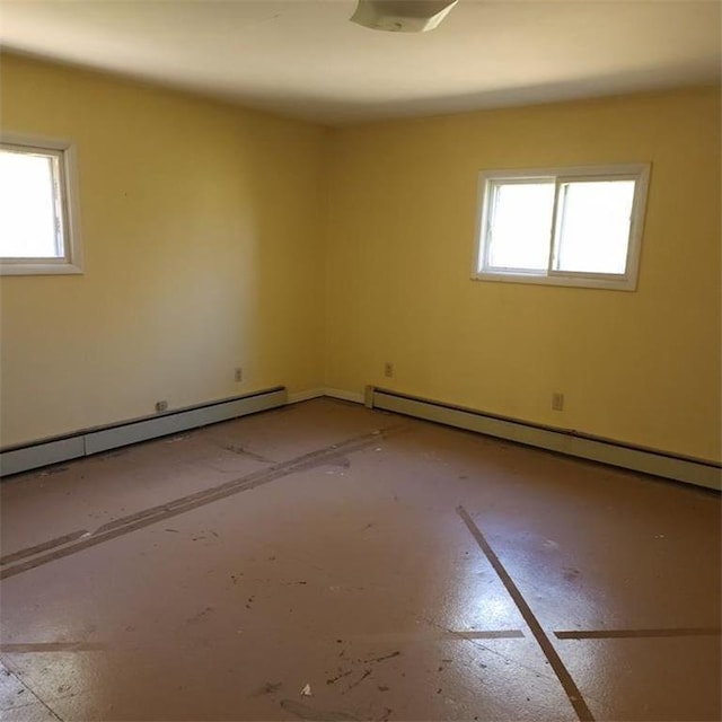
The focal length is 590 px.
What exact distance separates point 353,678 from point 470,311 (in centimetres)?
308

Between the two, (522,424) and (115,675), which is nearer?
(115,675)

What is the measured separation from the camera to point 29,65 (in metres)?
3.25

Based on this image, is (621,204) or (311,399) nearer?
(621,204)

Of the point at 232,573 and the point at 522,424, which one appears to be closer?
the point at 232,573

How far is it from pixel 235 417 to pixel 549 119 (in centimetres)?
320

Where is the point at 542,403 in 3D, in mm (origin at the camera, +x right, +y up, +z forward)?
(1316, -307, 4262)

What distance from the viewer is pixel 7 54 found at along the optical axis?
10.3 ft

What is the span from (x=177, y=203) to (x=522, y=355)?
8.86 feet

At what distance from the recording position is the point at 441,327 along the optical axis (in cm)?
471

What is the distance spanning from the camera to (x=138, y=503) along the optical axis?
317 cm

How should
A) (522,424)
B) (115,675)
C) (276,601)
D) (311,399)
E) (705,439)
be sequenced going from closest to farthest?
(115,675) → (276,601) → (705,439) → (522,424) → (311,399)

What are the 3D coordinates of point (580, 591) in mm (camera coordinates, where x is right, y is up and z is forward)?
(935, -983, 2498)

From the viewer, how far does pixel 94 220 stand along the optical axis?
144 inches

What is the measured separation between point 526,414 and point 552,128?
2.01 metres

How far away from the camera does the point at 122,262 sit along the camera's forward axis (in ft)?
12.6

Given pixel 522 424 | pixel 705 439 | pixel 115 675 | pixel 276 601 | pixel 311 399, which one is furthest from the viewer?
pixel 311 399

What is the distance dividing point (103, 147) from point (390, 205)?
2.21 metres

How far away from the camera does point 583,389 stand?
4051mm

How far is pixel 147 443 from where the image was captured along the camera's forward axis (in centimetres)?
409

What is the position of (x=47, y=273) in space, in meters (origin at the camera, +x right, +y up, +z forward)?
(-1.86, 0.52, 3.48)

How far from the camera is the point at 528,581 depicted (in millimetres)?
2566

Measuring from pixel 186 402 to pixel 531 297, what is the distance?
2.66 m
